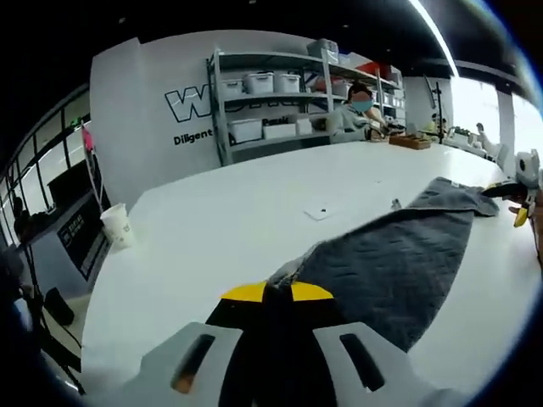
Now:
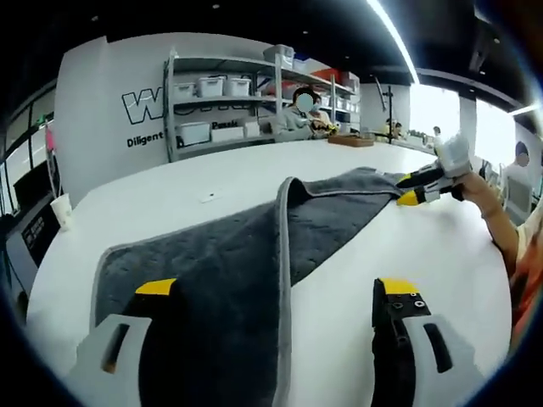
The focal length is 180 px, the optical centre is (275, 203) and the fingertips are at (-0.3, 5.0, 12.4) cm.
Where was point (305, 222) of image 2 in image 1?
[435, 245]
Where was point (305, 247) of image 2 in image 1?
[446, 270]
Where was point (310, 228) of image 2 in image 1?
[439, 251]
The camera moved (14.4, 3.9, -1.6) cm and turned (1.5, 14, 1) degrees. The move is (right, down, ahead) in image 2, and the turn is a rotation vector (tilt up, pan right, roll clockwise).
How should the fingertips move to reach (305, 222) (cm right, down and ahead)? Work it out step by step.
Same point in image 1: (435, 245)
Lens distortion: too large to triangulate
Depth ~ 25.0 cm
Right of the camera ~ 4.2 cm
Down from the camera ~ 2.8 cm
Offset = (right, down, depth) - fingertips = (4.2, 2.8, 25.0) - (-0.3, 5.0, 12.4) = (4.5, -2.2, 12.6) cm
Would closing now pinch that exact spot? no
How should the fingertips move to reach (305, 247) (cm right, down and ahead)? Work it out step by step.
Same point in image 1: (446, 270)
Lens distortion: too large to triangulate
Depth ~ 20.3 cm
Right of the camera ~ 3.6 cm
Down from the camera ~ 5.1 cm
Offset = (right, down, depth) - fingertips = (3.6, 5.1, 20.3) - (-0.3, 5.0, 12.4) = (3.9, 0.1, 7.9) cm
Would closing now pinch that exact spot? no
